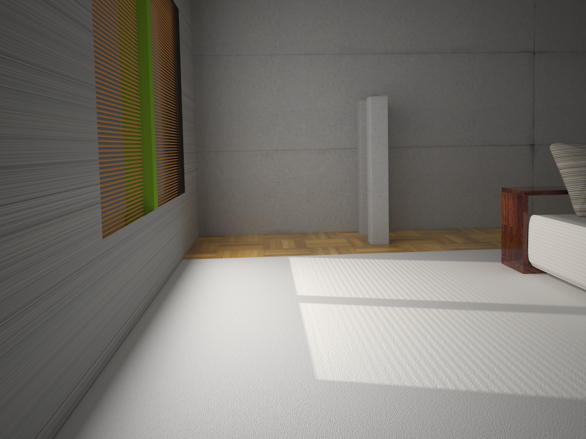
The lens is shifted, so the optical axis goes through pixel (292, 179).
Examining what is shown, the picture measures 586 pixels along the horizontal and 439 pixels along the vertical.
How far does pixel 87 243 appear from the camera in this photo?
7.97 feet

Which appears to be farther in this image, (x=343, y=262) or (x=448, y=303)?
(x=343, y=262)

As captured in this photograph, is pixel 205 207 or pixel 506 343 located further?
pixel 205 207

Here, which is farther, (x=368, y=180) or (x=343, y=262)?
(x=368, y=180)

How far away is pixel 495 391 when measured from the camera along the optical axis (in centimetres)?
231

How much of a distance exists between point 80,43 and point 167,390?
5.55 feet

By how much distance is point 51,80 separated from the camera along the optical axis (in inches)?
81.1

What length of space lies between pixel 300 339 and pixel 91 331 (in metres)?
1.16

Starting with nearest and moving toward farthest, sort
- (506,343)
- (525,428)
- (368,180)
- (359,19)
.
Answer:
(525,428)
(506,343)
(368,180)
(359,19)

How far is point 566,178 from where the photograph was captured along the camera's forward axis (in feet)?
13.8

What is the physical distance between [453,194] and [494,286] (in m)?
2.87

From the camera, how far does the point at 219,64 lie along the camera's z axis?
643 cm

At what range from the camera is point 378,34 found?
653 centimetres

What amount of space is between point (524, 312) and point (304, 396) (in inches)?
72.0

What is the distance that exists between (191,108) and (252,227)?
5.58ft

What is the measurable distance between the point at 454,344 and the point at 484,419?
2.59ft

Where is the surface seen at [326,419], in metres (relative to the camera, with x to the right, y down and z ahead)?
(0.14, 1.00, 2.10)

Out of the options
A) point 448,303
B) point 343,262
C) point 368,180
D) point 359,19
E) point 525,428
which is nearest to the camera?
point 525,428

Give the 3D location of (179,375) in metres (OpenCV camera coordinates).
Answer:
(-0.57, 0.99, 2.53)

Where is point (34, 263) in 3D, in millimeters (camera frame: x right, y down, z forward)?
(-953, 313, 1866)

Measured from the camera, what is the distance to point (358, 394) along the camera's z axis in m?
2.30

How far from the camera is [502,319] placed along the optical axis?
3.24 meters

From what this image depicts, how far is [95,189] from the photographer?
8.38 feet
